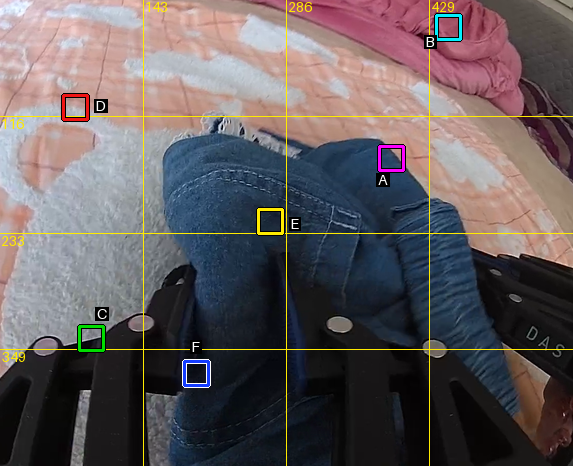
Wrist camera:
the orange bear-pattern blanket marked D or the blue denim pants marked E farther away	The orange bear-pattern blanket
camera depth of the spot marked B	23.2 in
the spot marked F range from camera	3.4 in
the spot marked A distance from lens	9.0 in
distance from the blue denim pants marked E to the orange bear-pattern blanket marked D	7.2 in
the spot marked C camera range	4.4 in
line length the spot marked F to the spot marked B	33.5 in
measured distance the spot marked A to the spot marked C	8.8 in
